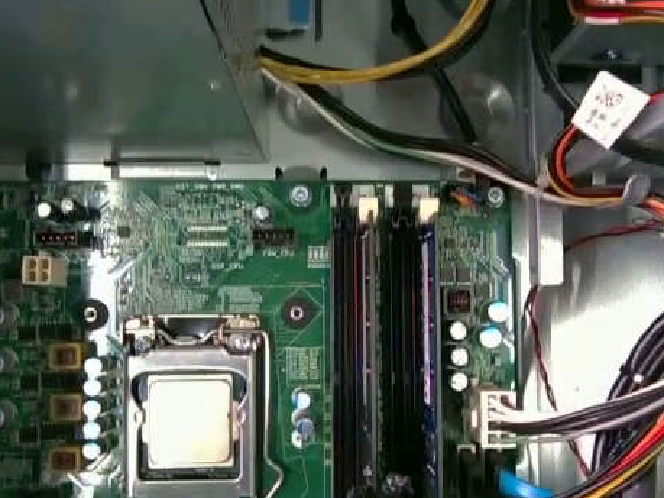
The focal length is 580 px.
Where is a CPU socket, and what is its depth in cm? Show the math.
Location: (196, 384)
Edges: (126, 410), (259, 410)
Span in the image = 259 - 126 = 133 px
Real span ≈ 4.7 cm
Depth = focal length × real span / span in the image = 580 × 4.7 / 133 = 20.5 cm
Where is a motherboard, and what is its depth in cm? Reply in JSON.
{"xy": [145, 380], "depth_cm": 20.4}
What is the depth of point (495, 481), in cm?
18.8
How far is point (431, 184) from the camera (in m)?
0.216
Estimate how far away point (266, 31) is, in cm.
22.2
